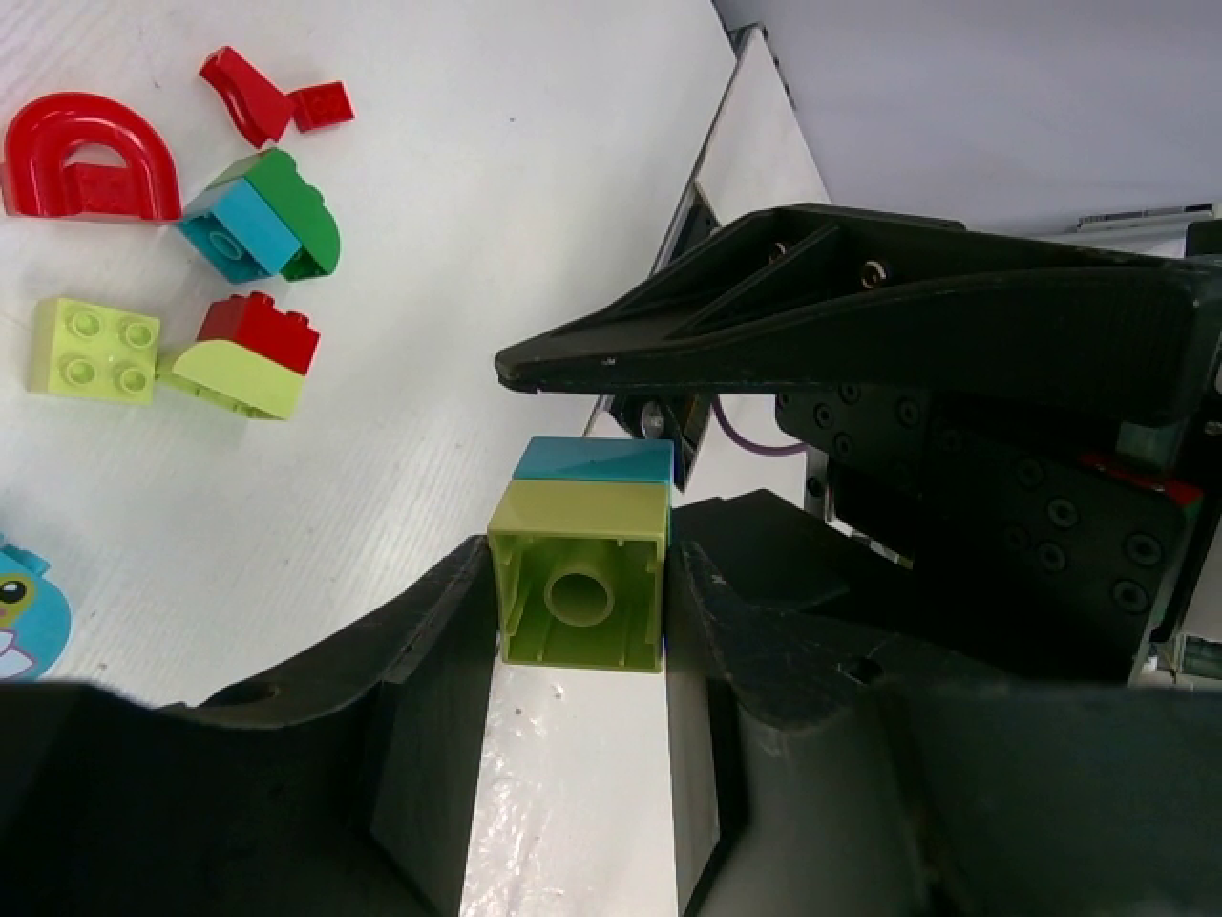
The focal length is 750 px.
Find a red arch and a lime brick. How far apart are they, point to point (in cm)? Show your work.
Red arch: pixel (58, 123), depth ≈ 23.7 cm
Lime brick: pixel (90, 352), depth ≈ 24.5 cm
Gap in the image plane ≈ 7.3 cm
Depth gap = 24.5 − 23.7 = 0.8 cm
Straight-line distance = √(gap in the image plane² + depth gap²) = √(7.3² + 0.8²) = 7.3 cm
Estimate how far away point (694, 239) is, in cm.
57.6
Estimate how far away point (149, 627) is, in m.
0.283
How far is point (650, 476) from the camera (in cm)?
14.6
